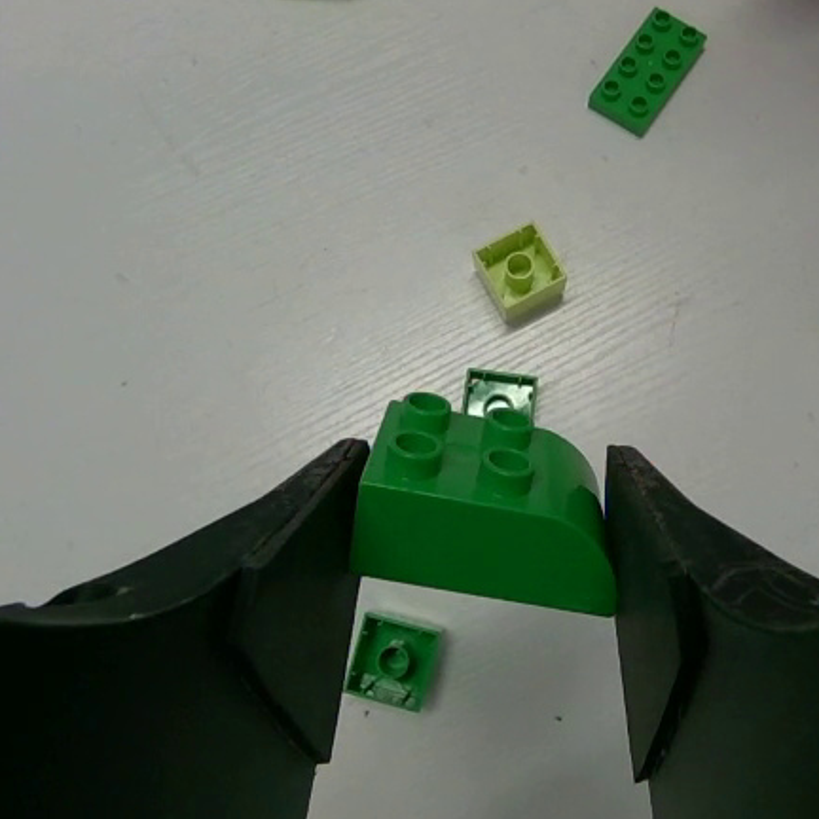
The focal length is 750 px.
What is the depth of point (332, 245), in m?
0.358
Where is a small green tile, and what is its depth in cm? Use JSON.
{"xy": [393, 658], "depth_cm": 30.4}
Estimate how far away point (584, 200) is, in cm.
36.4
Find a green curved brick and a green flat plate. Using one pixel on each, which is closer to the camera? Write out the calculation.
Green curved brick: at (482, 503), depth ≈ 12.5 cm
Green flat plate: at (647, 71), depth ≈ 37.2 cm
Depths: 12.5 < 37.2
Answer: green curved brick
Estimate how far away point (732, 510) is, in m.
0.331
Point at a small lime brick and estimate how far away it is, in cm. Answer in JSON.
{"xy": [520, 273], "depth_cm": 34.7}
